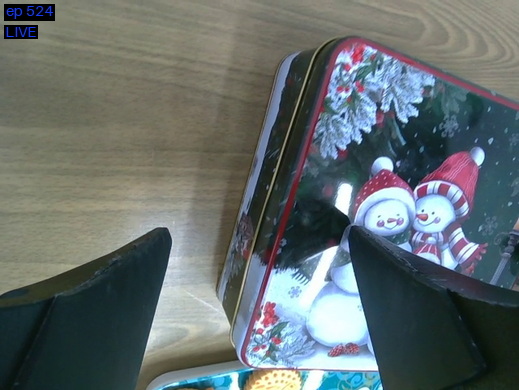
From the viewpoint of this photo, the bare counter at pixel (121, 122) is 162 millimeters away.
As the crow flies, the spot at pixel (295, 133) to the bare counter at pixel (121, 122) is 91 millimeters.
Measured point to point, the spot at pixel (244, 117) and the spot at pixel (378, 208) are 90 millimeters apart.
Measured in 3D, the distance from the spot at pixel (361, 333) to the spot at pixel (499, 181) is 106 millimeters.
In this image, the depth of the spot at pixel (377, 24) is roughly 194 millimeters.
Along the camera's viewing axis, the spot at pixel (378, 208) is 149 millimeters out.
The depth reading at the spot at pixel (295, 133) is 137 millimeters.
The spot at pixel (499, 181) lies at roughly 159 millimeters from the camera.
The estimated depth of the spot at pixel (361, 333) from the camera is 171 millimeters.
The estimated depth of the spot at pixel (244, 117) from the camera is 183 millimeters.
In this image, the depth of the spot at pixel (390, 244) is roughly 118 millimeters.
